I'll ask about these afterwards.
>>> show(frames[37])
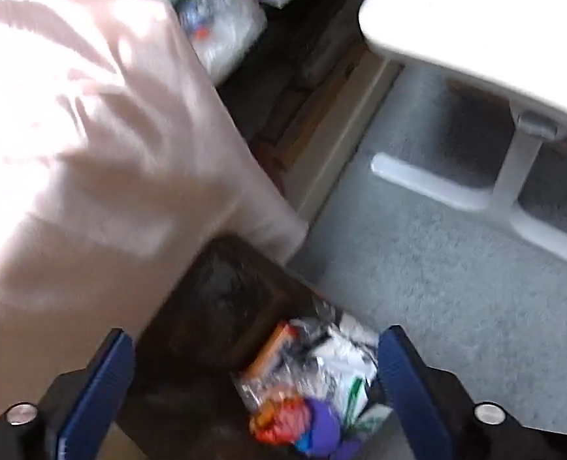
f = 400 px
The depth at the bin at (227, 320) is 16.7 inches.
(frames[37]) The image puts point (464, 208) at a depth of 19.2 inches.
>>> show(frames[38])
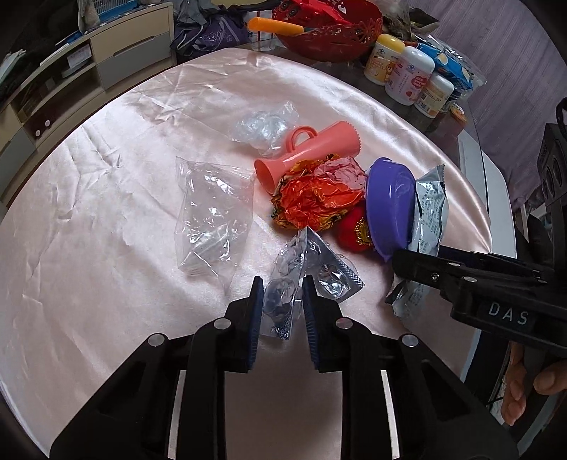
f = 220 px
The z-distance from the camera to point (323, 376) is 4.6 inches.
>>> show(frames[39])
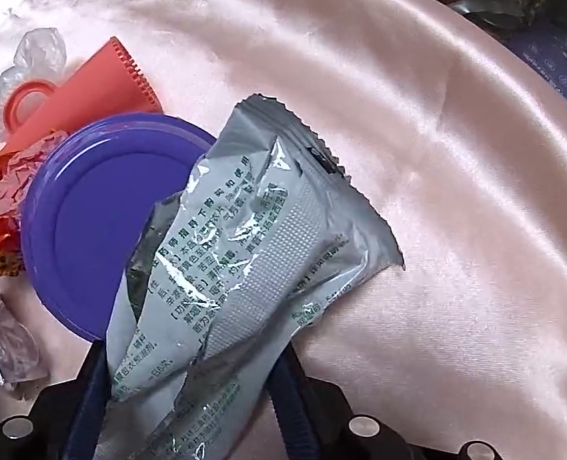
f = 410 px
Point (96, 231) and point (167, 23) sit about 5.3 inches from each other.
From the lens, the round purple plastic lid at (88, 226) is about 4.1 inches away.
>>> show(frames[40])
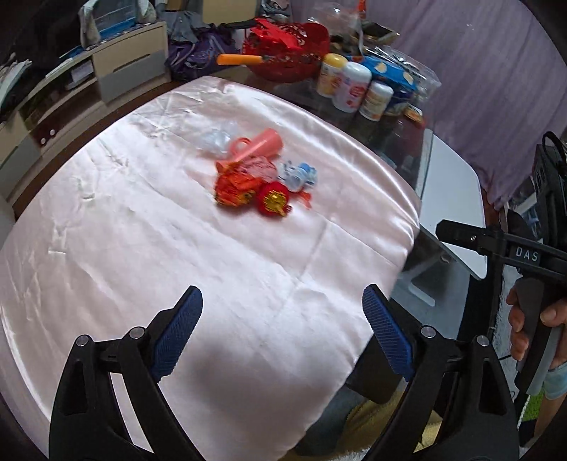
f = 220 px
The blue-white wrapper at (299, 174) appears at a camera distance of 10.0 inches.
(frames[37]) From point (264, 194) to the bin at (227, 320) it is 6.3 inches.
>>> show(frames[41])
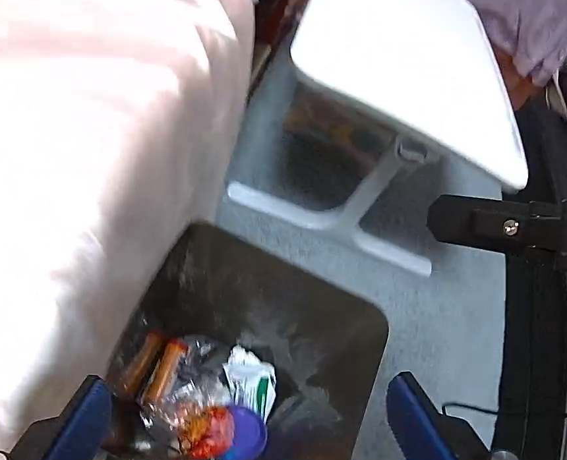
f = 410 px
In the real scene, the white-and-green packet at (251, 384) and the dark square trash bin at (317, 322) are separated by 5.8 inches, point to point.
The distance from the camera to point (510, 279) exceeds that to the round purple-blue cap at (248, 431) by 12.0 inches.
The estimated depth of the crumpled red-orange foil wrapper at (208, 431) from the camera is 15.5 inches.
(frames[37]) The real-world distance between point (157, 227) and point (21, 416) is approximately 8.0 inches.
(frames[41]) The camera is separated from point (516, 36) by 53.4 inches.
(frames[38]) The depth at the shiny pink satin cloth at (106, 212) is 5.4 inches.
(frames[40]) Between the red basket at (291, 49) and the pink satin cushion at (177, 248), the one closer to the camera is the pink satin cushion.
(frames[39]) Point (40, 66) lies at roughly 6.1 inches from the camera.
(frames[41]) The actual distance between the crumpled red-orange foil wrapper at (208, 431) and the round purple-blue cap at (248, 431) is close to 2.1 inches.
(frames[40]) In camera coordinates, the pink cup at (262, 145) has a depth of 10.3 inches.
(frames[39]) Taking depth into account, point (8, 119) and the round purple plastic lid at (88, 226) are 3.7 inches apart.
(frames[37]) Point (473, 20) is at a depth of 11.1 inches.
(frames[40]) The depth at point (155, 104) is 13.0 inches.
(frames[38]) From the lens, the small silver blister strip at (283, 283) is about 4.6 inches away.
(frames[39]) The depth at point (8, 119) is 5.8 inches.
